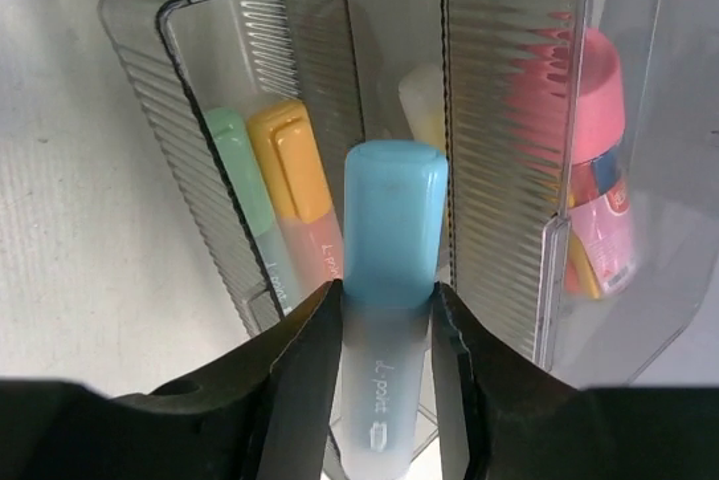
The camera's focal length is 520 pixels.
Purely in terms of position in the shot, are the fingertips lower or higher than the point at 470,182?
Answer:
lower
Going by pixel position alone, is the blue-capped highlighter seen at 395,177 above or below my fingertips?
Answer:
above
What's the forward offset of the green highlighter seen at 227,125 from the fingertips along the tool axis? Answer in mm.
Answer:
50 millimeters
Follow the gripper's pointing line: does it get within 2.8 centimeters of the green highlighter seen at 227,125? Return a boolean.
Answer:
false
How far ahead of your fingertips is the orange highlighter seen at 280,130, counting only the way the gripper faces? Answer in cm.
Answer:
6.0 centimeters
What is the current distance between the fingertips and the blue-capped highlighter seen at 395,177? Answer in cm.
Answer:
4.3 centimeters
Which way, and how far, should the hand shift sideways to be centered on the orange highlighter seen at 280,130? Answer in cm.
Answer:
3.9 centimeters left
